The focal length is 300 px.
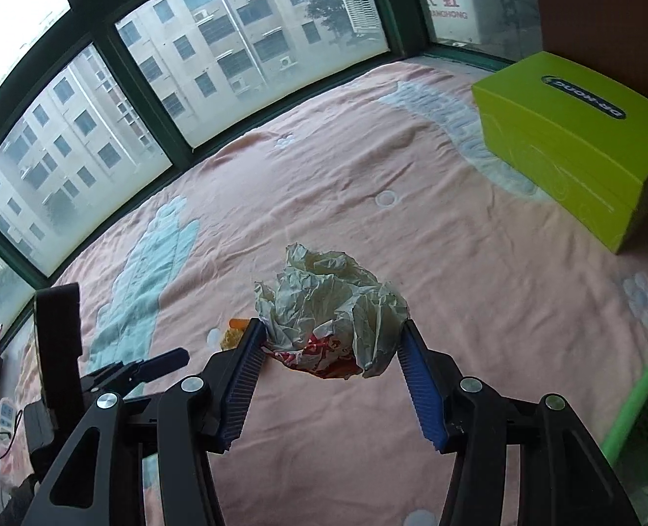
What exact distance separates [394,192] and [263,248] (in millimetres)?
160

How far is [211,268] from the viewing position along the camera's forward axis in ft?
1.158

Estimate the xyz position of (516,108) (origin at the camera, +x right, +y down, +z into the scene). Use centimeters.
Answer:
(17.5, -13.8, 20.6)

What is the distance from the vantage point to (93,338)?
375mm

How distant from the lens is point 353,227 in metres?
0.309

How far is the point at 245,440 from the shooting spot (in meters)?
0.209

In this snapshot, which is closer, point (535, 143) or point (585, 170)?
point (585, 170)

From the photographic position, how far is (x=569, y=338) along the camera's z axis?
15.8 cm

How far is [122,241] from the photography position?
53.0 cm

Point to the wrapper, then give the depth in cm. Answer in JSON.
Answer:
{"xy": [329, 310], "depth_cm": 11.3}

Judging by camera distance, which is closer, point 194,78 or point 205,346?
point 205,346

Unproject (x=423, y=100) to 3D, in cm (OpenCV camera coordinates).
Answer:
(16.6, -27.1, 43.2)

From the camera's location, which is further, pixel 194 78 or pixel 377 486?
pixel 194 78

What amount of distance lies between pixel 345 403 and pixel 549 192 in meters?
0.269

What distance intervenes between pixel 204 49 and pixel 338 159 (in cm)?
42.4

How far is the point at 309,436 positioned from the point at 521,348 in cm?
16.4

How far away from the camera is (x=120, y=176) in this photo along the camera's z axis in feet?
1.927

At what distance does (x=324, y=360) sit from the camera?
4.29 inches
